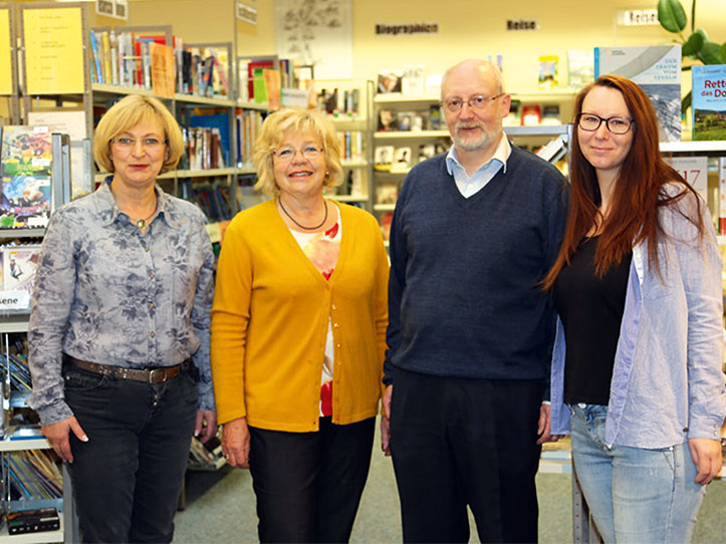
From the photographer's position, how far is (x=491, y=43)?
851 centimetres

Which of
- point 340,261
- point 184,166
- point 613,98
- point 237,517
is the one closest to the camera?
point 613,98

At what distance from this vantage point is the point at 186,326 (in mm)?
2387

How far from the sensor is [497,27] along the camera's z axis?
848 centimetres

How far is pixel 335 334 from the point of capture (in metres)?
2.29

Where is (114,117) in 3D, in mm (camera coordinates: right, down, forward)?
(-702, -436, 2318)

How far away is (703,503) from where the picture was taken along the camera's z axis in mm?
3887

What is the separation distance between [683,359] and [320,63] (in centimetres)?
754

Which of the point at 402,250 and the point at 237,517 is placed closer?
the point at 402,250

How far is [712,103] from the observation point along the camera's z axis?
286cm

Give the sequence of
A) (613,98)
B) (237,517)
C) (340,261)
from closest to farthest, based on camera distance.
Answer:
1. (613,98)
2. (340,261)
3. (237,517)

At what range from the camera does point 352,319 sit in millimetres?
2319

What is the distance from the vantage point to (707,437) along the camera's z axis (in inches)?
72.9

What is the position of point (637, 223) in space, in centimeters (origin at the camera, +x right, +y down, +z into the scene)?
(64, -11, 189)

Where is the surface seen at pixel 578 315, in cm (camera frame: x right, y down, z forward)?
(52, 11, 195)

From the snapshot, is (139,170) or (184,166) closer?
(139,170)

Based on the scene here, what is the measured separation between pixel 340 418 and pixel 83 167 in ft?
5.82

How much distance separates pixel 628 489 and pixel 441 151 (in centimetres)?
667

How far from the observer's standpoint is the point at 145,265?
2.28 metres

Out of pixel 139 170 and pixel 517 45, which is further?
pixel 517 45

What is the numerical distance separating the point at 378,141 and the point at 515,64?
163 cm

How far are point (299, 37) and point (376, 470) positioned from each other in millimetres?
5856

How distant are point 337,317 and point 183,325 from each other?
1.50 feet
